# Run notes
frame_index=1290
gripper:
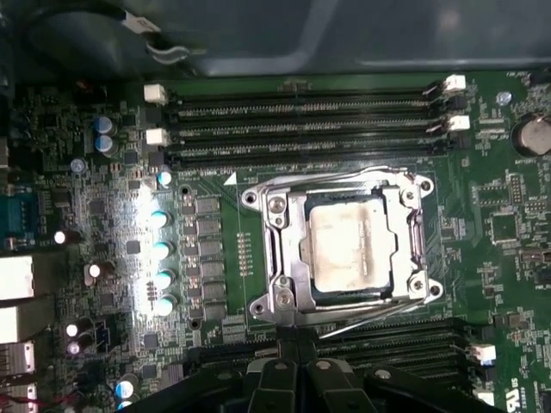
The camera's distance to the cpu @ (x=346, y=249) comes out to 17.2 cm.
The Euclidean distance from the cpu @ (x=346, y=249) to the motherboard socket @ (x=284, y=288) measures 3.7 cm.
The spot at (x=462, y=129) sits 17.3 cm from the camera.
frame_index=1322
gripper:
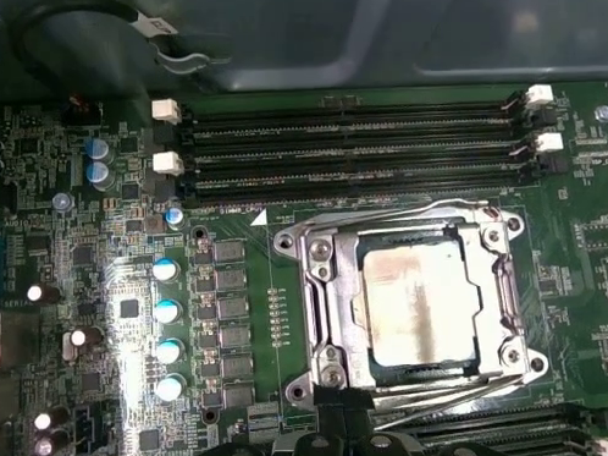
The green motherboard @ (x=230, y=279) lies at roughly 17.9 cm from the camera.
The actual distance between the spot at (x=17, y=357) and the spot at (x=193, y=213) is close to 7.7 cm.
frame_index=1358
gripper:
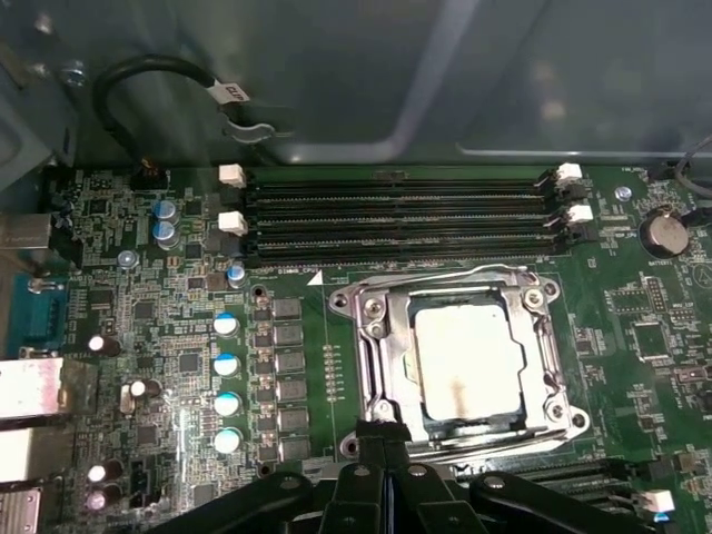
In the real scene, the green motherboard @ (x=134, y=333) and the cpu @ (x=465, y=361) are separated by 12.9 cm, point to point.
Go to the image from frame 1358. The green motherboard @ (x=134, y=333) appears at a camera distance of 16.6 cm.
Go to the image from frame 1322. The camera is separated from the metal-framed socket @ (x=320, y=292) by 18.3 cm.
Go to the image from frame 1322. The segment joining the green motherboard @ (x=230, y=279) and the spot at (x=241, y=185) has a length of 3.8 cm.
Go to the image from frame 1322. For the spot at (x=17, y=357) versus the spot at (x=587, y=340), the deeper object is the spot at (x=587, y=340).
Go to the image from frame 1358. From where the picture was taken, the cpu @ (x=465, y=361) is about 17.5 cm away.
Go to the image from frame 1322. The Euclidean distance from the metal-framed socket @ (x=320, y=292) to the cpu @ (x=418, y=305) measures 3.7 cm.
